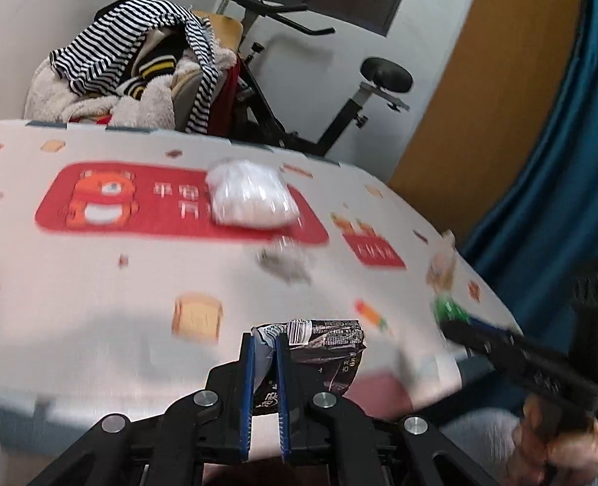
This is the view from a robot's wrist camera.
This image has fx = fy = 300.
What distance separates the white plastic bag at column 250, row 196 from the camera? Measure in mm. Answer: roughly 332 millimeters
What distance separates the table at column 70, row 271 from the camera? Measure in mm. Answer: roughly 208 millimeters
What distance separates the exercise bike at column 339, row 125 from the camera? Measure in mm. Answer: roughly 1076 millimeters
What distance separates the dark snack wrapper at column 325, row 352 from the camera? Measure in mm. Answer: roughly 137 millimeters
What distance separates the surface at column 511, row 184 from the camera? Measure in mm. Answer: roughly 660 millimeters
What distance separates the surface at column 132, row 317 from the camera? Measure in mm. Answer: roughly 206 millimeters
